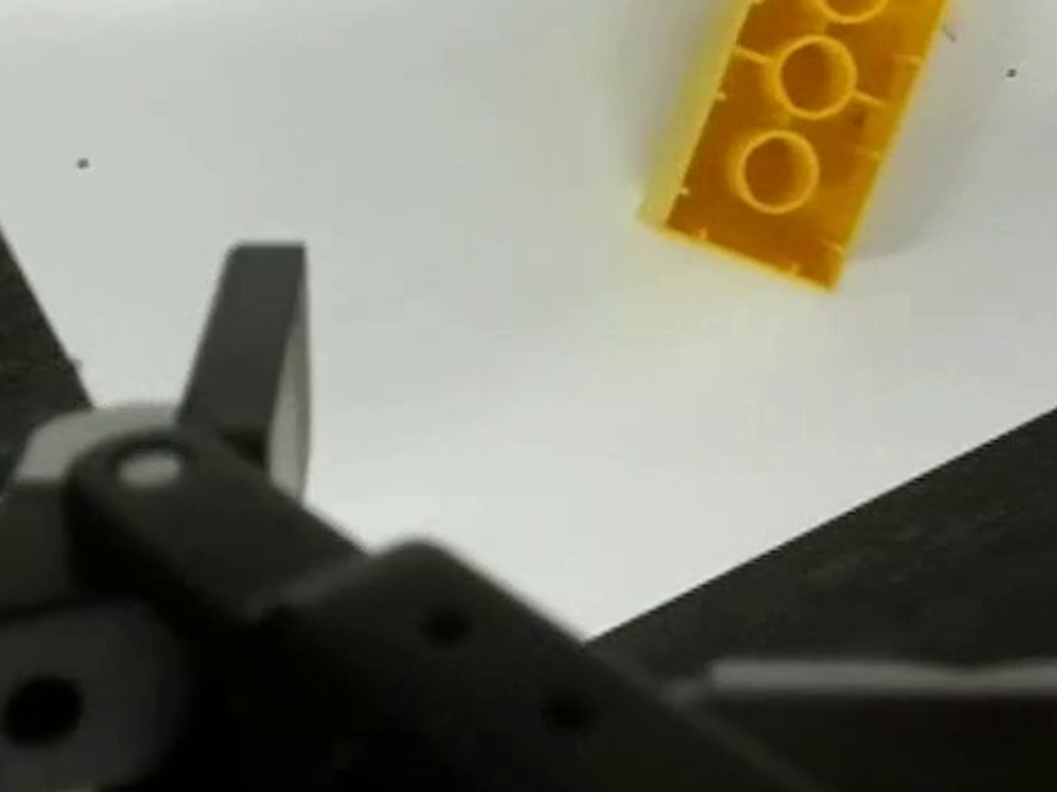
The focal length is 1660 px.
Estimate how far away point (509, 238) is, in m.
0.293
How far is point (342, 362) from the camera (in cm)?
29.4
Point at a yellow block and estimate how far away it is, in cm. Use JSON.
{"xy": [814, 71], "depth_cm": 27.7}
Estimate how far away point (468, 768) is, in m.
0.080
